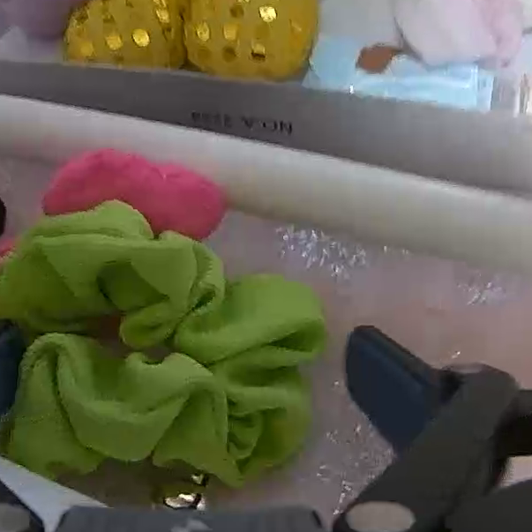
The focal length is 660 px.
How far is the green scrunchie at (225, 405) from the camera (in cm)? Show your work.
Real size ≈ 4.5 cm
Opposite edges: (143, 459), (157, 236)
Apparent size = √((157 − 143)² + (459 − 236)²) = 223 px
Distance = focal length × real size / apparent size = 660 × 4.5 / 223 = 13.3 cm
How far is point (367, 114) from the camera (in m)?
0.22
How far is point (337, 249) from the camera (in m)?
0.21
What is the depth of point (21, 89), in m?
0.25
